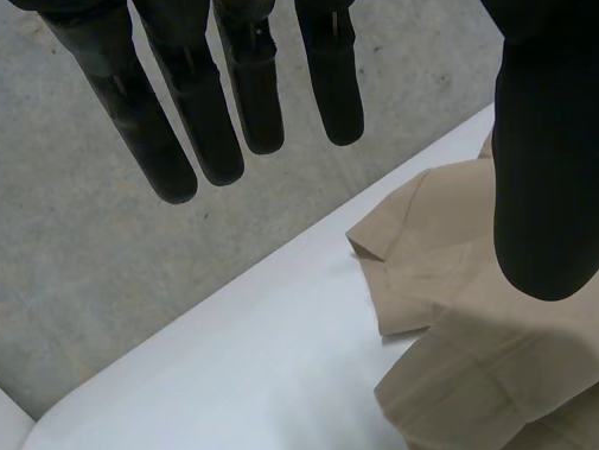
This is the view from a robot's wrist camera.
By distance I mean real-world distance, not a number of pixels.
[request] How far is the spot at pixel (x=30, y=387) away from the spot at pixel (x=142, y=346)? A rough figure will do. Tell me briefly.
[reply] That's roughly 164 mm.
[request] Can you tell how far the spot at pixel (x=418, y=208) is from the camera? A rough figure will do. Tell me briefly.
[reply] Roughly 391 mm from the viewpoint.
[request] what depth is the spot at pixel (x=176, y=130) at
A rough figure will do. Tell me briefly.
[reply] Somewhere near 655 mm.
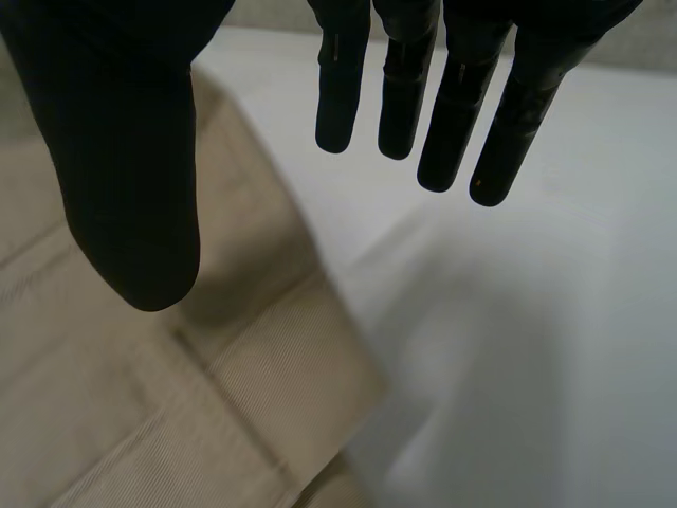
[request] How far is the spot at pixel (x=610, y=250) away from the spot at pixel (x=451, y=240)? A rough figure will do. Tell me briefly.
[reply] That's roughly 89 mm.
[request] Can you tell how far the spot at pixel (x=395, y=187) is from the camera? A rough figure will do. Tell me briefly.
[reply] Roughly 296 mm from the viewpoint.
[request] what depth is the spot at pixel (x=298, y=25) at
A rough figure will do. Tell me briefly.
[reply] Somewhere near 758 mm.
